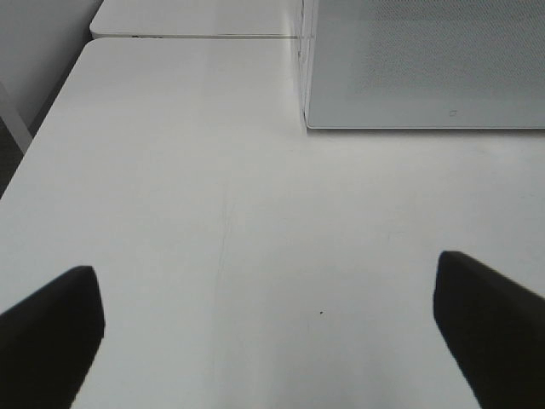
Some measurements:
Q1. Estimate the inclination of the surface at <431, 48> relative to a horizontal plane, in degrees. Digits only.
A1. 90

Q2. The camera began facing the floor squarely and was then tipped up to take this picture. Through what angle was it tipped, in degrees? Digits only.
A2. 39

